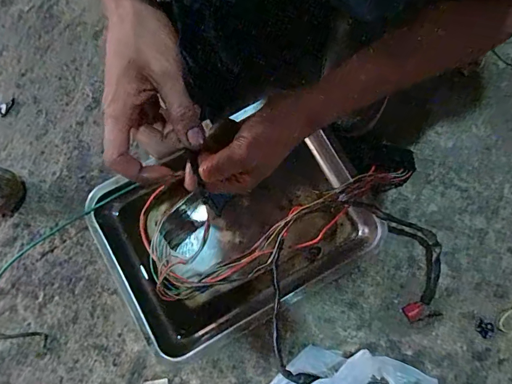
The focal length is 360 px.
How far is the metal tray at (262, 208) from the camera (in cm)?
51.2
